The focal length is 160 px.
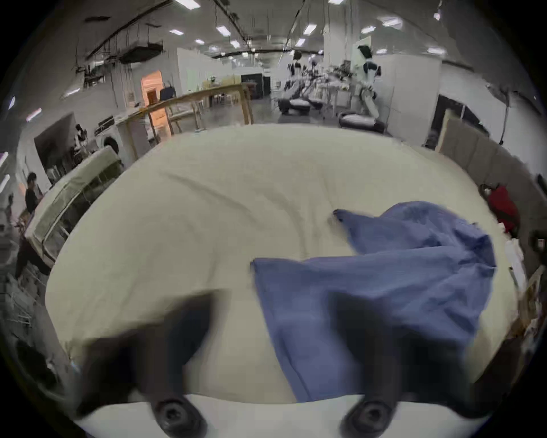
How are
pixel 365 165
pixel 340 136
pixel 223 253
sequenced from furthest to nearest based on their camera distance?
pixel 340 136
pixel 365 165
pixel 223 253

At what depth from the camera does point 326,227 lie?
260mm

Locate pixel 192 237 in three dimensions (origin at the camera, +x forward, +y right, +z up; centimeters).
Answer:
(25.1, -13.8, -3.0)

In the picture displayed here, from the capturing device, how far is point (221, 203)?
0.31 metres

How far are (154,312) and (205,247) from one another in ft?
0.42

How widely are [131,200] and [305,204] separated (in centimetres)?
47.6

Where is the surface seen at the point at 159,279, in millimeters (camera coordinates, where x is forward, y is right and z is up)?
(194, -171, -90)

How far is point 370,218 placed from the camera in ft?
0.83

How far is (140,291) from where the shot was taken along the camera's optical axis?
0.18 meters

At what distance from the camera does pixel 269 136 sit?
2.092ft

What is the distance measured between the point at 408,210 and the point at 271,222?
11.34 inches

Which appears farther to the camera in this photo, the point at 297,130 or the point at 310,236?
the point at 297,130

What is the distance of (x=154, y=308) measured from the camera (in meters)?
0.16

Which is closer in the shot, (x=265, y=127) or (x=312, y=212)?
(x=312, y=212)

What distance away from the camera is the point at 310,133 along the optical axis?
679 millimetres

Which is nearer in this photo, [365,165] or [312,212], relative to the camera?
[312,212]

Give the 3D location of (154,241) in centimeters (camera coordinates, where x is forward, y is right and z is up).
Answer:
(24.5, -21.9, -4.0)

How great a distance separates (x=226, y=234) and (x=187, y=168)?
0.34 m

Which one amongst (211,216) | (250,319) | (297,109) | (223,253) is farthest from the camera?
(297,109)

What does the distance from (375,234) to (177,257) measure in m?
0.32

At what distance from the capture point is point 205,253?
22.9cm

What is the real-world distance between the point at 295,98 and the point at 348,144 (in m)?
3.23

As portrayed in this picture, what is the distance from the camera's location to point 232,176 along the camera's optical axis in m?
0.39
